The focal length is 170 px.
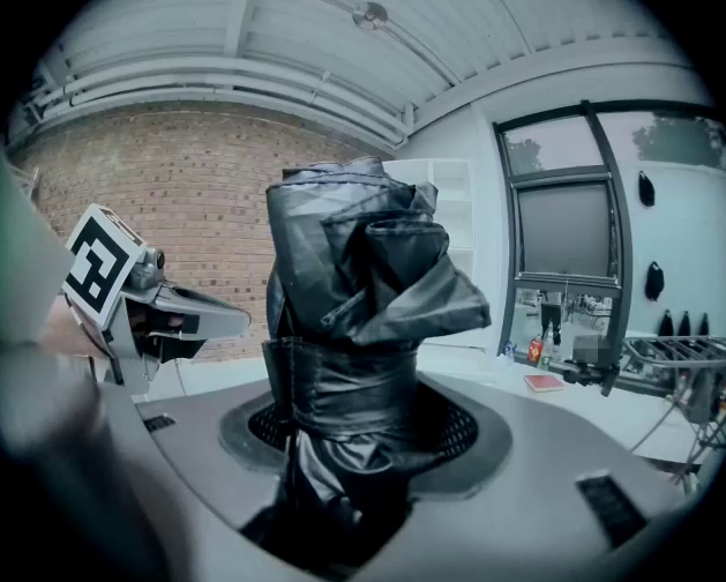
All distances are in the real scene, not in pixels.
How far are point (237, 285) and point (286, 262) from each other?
1401mm

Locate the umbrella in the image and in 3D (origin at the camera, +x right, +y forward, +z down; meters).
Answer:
[359, 308], at (-0.001, 0.069, 0.007)

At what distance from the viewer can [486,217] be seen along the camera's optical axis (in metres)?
1.02

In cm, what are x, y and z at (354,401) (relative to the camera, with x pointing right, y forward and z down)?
(-0.4, 6.6, 4.6)

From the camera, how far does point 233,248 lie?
1.09 m

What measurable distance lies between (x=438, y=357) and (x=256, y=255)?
135.3cm

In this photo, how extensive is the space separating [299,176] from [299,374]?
88 millimetres

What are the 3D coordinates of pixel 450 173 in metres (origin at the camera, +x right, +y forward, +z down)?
(0.656, 1.082, -0.883)

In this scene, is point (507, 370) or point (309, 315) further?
point (507, 370)

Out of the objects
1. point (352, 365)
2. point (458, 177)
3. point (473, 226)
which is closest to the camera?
point (352, 365)

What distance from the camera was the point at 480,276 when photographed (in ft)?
3.35

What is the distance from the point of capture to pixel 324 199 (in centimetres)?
6.7

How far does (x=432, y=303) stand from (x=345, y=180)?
64 millimetres

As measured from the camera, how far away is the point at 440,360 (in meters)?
0.68

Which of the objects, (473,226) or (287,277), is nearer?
(287,277)

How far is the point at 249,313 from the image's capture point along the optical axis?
1.21m

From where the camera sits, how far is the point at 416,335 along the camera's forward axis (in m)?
0.06

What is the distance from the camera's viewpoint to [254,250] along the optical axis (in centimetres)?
117.7
